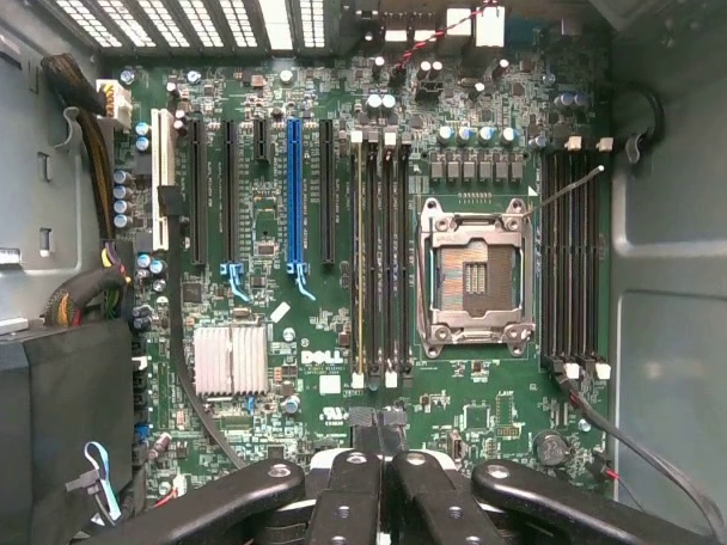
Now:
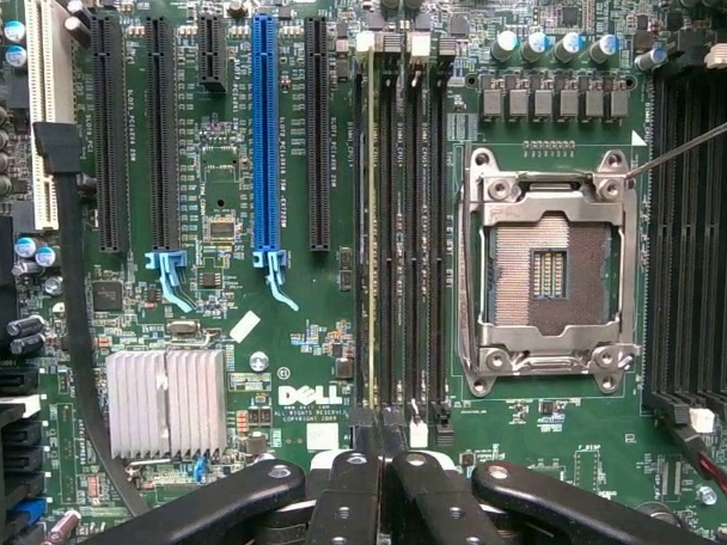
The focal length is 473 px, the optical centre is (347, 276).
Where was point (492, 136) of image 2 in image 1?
[438, 190]
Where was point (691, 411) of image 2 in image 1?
[566, 365]
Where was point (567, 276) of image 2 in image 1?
[487, 279]
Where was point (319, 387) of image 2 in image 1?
[328, 352]
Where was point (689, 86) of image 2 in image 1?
[562, 159]
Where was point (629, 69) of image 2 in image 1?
[525, 147]
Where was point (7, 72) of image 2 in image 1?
[134, 152]
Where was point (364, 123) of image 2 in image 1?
[356, 184]
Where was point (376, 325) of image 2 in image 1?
[364, 311]
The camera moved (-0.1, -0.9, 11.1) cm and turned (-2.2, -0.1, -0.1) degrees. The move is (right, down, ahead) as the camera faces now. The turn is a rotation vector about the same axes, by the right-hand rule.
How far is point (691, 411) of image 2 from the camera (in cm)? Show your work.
Match in image 1: (566, 365)
Lens distortion: small
With the camera's turn undone = (566, 365) rotated by (2.2, 0.1, 0.1) degrees = (565, 347)
Parallax in x = 565 - 691 = -126 px
Pixels from centre = 565 - 347 = 218 px
Depth = (focal length · move right - pixels from centre · move ahead) / parallax = (473 · (-0.1) - 218 · 11.1) / (-126) = (-47.3 - 2419.8) / (-126) = -2467.1 / (-126) = 19.6 cm
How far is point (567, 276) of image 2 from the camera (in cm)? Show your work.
Match in image 1: (487, 279)
Lens distortion: small
With the camera's turn undone = (487, 279) rotated by (2.2, 0.1, 0.1) degrees = (488, 261)
Parallax in x = 488 - 567 = -79 px
Pixels from centre = 488 - 347 = 141 px
Depth = (focal length · move right - pixels from centre · move ahead) / parallax = (473 · (-0.1) - 141 · 11.1) / (-79) = (-47.3 - 1565.1) / (-79) = -1612.4 / (-79) = 20.4 cm
